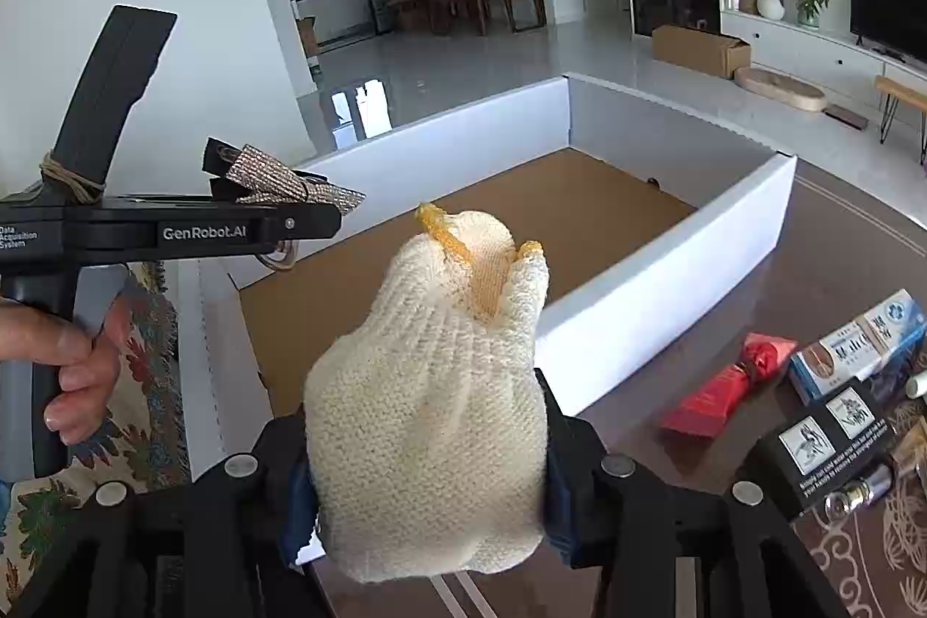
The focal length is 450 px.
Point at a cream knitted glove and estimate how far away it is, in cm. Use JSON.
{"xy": [427, 423], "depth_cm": 8.3}
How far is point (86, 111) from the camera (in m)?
0.133
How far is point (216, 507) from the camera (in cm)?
6.4
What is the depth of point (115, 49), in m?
0.134
